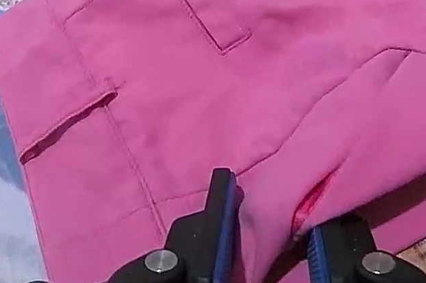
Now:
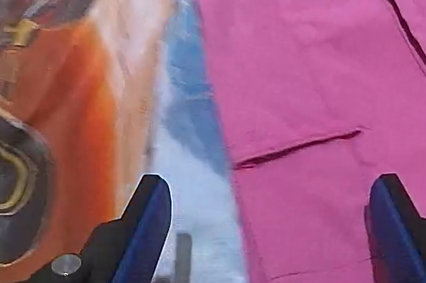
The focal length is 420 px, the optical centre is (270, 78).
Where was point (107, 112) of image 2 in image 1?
out of view
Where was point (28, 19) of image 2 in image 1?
out of view
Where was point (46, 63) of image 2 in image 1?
out of view
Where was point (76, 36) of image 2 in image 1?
out of view
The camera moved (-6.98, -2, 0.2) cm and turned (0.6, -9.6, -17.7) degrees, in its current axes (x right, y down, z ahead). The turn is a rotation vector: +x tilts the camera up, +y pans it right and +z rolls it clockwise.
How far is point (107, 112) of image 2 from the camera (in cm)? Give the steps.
Same point in image 1: out of view, so can't triangulate
Depth ≈ 23.1 cm
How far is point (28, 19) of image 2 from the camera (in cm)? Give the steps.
Same point in image 1: out of view, so can't triangulate
Depth ≈ 31.1 cm
